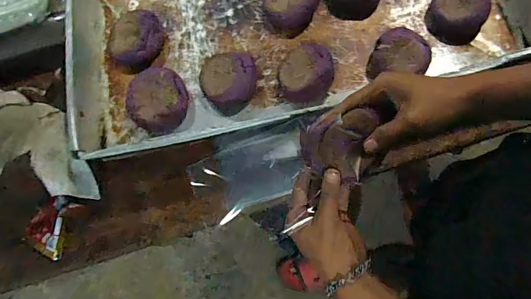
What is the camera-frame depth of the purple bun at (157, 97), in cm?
50.1
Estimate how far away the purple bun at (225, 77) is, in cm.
51.4
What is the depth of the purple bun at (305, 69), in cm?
51.3
